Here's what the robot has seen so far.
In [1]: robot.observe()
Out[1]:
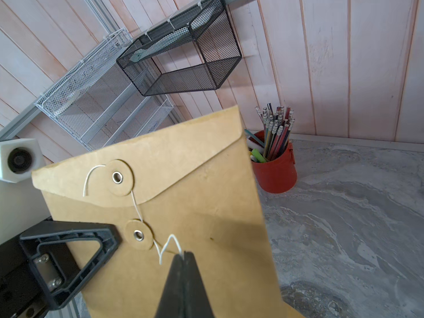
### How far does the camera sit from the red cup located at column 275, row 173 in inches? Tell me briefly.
17.8 inches, roughly.

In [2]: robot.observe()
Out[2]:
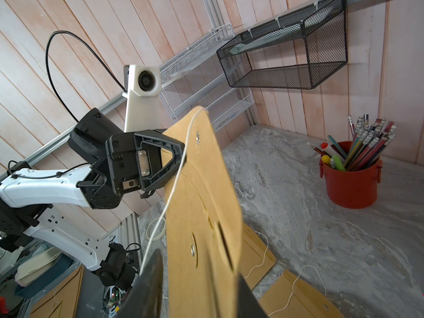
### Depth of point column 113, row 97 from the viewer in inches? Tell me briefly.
I'd say 24.7 inches.

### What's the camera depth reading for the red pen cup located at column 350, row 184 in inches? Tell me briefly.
I'd say 16.5 inches.

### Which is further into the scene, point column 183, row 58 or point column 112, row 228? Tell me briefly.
Point column 112, row 228 is more distant.

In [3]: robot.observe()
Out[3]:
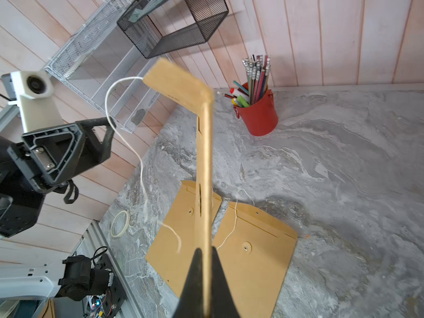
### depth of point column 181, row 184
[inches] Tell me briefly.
Its depth is about 24.2 inches.

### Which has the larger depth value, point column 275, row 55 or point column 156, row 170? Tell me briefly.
Point column 156, row 170.

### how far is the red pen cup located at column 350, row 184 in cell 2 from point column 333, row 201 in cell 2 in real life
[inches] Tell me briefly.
~3.4 inches

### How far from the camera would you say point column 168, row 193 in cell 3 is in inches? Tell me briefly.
The depth is 24.7 inches.

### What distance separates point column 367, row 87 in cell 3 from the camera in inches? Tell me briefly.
17.3 inches or so.

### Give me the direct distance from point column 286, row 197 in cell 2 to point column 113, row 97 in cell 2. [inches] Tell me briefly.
About 26.5 inches, straight-line.

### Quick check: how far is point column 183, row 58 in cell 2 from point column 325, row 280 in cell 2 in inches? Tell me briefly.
Close to 26.6 inches.

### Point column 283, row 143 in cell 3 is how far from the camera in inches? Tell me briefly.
Maybe 19.1 inches.

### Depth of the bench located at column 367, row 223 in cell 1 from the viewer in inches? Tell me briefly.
15.6 inches, roughly.

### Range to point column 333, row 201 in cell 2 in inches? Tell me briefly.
Roughly 19.4 inches from the viewpoint.

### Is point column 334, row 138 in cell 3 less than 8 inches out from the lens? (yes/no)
no

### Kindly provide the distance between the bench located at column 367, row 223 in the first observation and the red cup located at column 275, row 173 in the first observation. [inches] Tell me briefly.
Around 6.8 inches.

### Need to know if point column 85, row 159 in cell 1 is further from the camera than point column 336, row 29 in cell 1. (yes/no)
no

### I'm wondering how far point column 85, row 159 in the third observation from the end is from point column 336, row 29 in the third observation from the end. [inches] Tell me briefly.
18.9 inches or so.

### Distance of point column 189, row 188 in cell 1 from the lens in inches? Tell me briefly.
Roughly 4.4 inches.

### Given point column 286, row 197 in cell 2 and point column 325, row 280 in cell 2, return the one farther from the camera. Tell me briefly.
It's point column 286, row 197 in cell 2.

